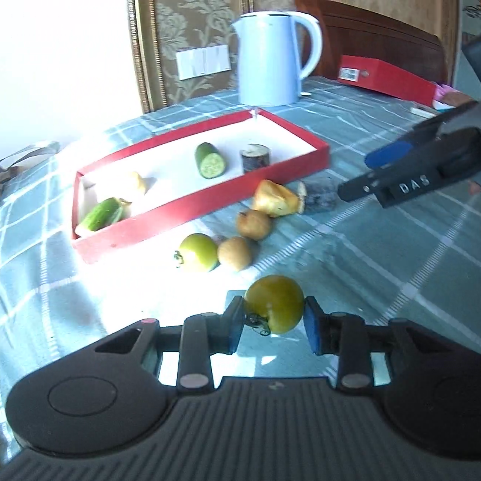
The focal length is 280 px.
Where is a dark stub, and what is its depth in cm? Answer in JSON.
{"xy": [255, 157], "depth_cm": 30.6}
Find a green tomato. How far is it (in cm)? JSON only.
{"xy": [273, 303], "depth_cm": 13.4}
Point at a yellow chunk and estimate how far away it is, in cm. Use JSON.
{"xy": [276, 198], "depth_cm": 26.0}
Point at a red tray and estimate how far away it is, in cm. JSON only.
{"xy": [195, 207], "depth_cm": 26.7}
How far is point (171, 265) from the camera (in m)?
0.232
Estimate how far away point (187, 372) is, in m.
0.064
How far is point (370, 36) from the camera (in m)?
1.041
